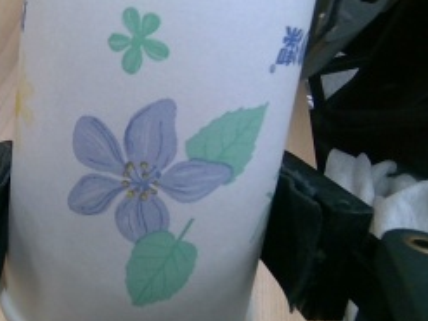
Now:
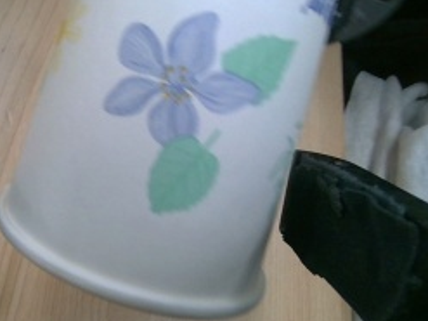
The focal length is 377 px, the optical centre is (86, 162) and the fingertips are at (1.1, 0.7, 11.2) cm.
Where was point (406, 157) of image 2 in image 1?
[381, 221]
